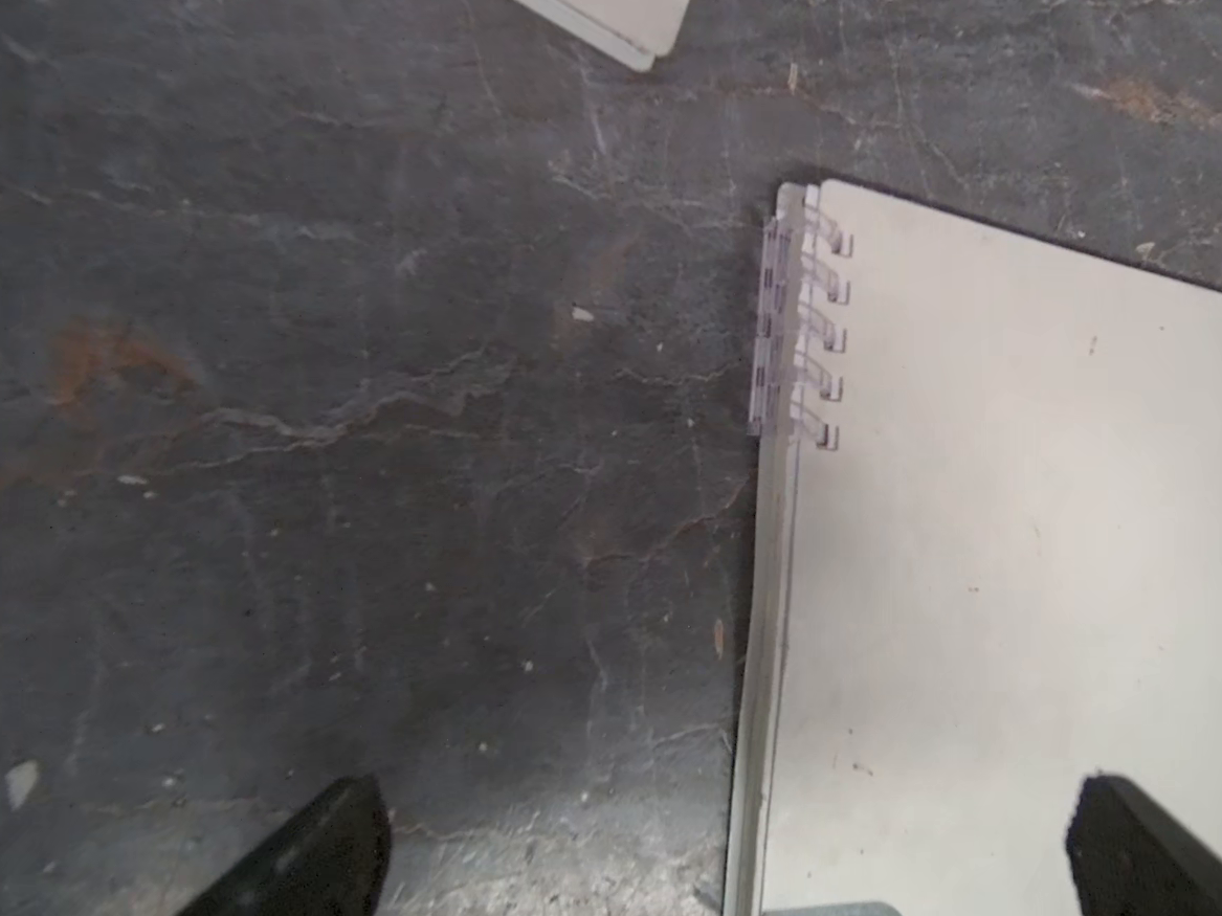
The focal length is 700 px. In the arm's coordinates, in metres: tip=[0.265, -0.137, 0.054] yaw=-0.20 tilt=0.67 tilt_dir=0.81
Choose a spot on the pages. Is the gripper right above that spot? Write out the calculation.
Pages: at (753, 667)
Where the gripper would land: (629, 728)
Offset right in the picture ≈ 0.026 m
Offset up in the picture ≈ 0.009 m
Picture right, in the arm's axes = (cos(yaw), sin(yaw)) = (cos(-0.20), sin(-0.20)) = (0.980, -0.199)
Picture up, in the arm's axes = (-sin(yaw), cos(yaw)) = (0.199, 0.980)
Move = offset right × picture right + offset up × picture up = 0.026 × (0.980, -0.199) + 0.009 × (0.199, 0.980) = (0.027, 0.004) m
Goal = tip + move = (0.265, -0.137) + (0.027, 0.004) = (0.292, -0.133) m
Distance to move = √(0.027² + 0.004²) = 0.027 m
Lined up (within 0.02 m)? 0.027 ≥ 0.02, so no
